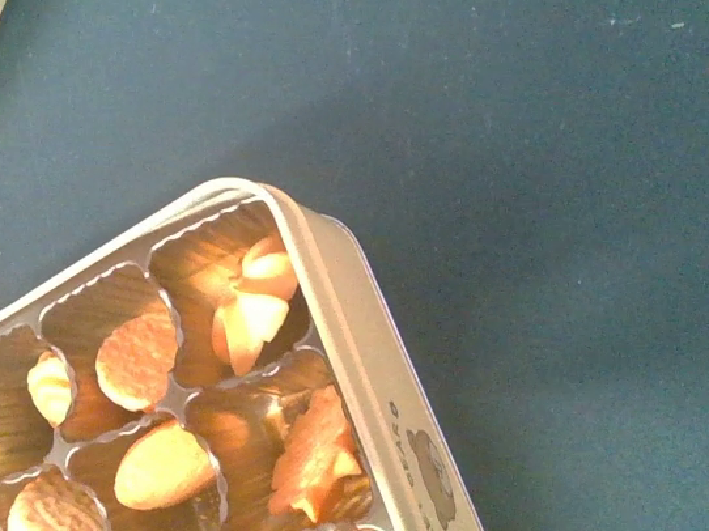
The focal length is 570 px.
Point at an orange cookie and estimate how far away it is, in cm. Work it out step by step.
Position in the image: (138, 351)
Opposite edges: (121, 406), (149, 312)
Size in pixels = √((149 − 121)² + (406 − 312)²) = 98 px
Actual size ≈ 3.0 cm
Depth = focal length × actual size / size in pixels = 570 × 3.0 / 98 = 17.4 cm
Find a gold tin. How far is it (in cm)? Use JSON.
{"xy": [168, 242], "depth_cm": 15.5}
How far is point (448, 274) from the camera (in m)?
0.171
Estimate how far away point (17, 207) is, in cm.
25.2
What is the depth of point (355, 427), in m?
0.123
